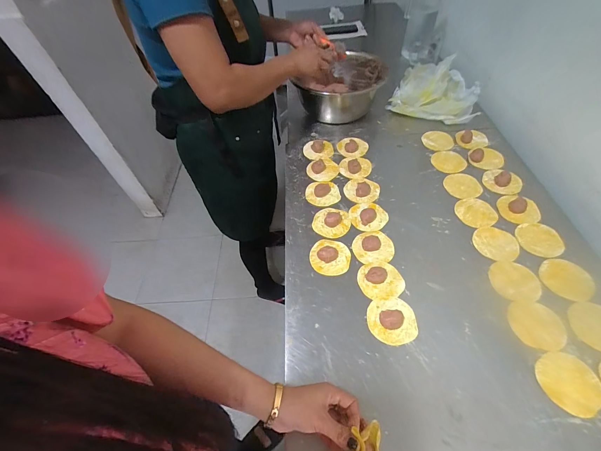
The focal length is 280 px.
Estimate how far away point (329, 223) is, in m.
0.605
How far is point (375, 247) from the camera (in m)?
0.572
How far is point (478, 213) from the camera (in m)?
0.621
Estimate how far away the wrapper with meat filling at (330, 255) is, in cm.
57.2
